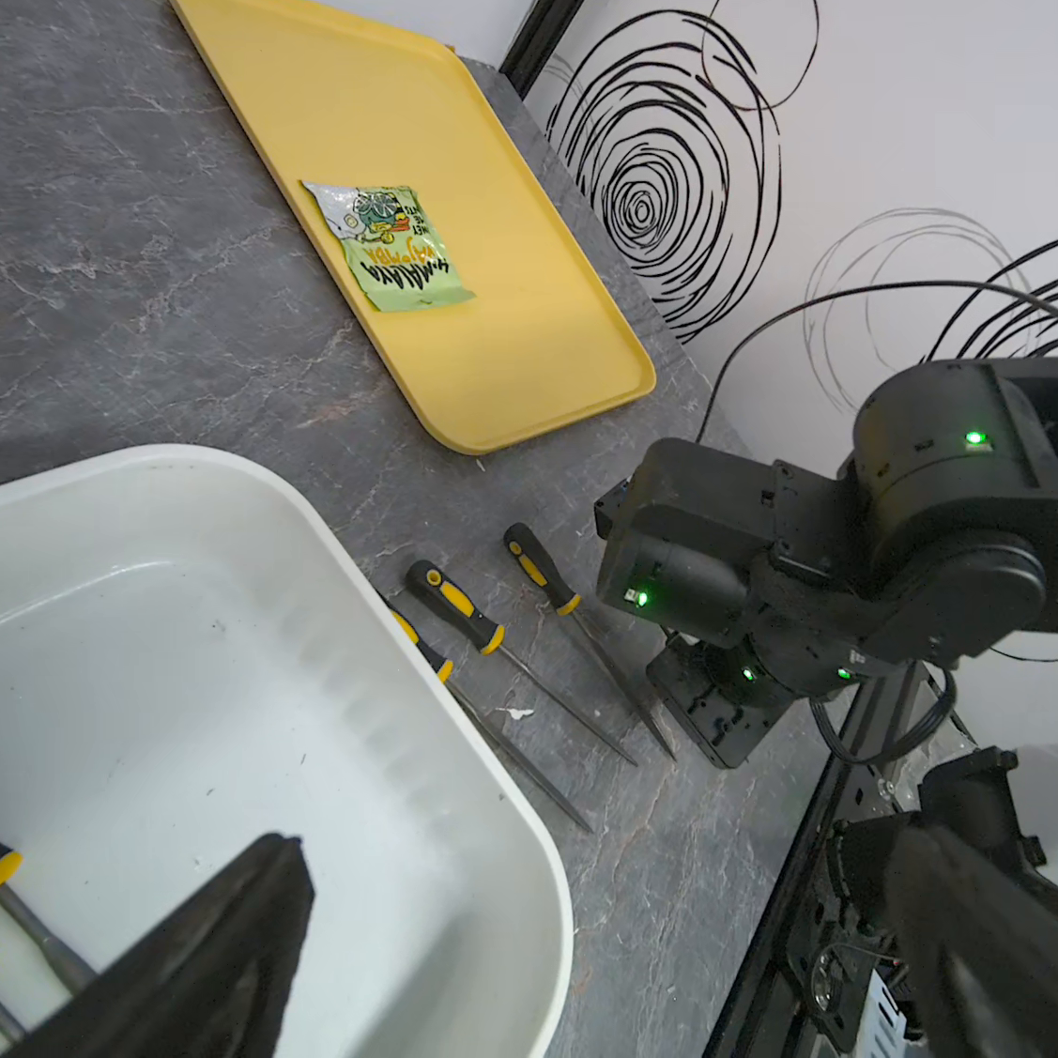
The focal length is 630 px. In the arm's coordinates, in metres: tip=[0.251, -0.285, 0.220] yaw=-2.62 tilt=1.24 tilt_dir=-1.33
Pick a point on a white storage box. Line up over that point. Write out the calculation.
White storage box: pixel (387, 711)
Where the gripper would land: (229, 957)
Error right in the picture: about 0.028 m
Error up in the picture: about 0.082 m
Picture right, in the arm's axes = (cos(yaw), sin(yaw)) = (cos(-2.62), sin(-2.62)) = (-0.867, -0.498)
Picture up, in the arm's axes = (-sin(yaw), cos(yaw)) = (0.498, -0.867)
Move = error right * picture right + error up * picture up = 0.028 * (-0.867, -0.498) + 0.082 * (0.498, -0.867) = (0.017, -0.085) m
Goal = tip + move = (0.251, -0.285) + (0.017, -0.085) = (0.268, -0.370) m
Distance to move = sqrt(0.017^2 + (-0.085)^2) = 0.087 m
Lined up before the move (within 0.02 m)? 0.087 >= 0.02, so no
